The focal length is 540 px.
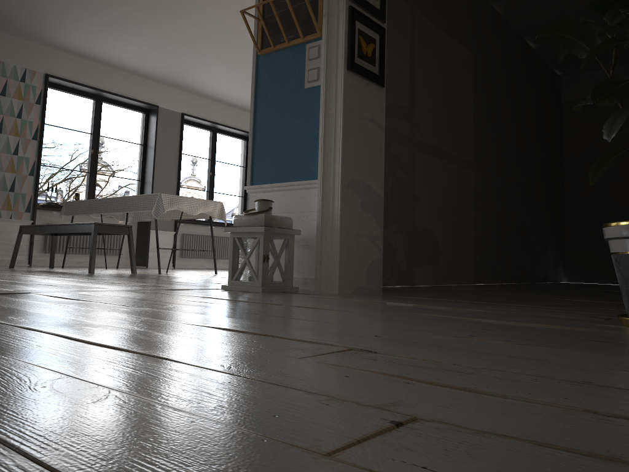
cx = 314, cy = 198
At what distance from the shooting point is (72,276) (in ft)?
12.9

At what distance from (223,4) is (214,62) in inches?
73.8

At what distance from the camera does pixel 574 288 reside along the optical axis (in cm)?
485

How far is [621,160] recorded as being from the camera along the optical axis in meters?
7.40

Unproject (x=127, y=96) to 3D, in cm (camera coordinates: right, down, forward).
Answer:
(-291, -159, 846)

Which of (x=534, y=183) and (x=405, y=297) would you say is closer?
(x=405, y=297)

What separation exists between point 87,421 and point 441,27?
16.1 ft

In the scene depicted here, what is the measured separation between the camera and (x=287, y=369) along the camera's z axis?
2.53 ft

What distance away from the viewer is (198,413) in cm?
54

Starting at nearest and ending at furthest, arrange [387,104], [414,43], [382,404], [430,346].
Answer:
1. [382,404]
2. [430,346]
3. [387,104]
4. [414,43]

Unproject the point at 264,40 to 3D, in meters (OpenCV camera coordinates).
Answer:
(-0.30, -0.96, 3.31)

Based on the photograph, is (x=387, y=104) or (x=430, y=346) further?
(x=387, y=104)

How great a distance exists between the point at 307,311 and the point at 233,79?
7.33 m

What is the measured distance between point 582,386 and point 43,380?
0.69 metres

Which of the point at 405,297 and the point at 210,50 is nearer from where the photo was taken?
the point at 405,297

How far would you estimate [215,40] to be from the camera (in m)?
7.11

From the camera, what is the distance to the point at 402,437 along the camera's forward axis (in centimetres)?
48

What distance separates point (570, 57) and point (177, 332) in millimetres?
1805

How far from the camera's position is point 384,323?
142cm

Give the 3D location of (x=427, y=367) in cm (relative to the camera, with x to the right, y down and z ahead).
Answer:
(17, 26, 83)

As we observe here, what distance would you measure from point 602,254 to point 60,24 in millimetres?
7703

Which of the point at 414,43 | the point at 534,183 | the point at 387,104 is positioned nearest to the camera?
the point at 387,104

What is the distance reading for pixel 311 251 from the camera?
9.53 feet
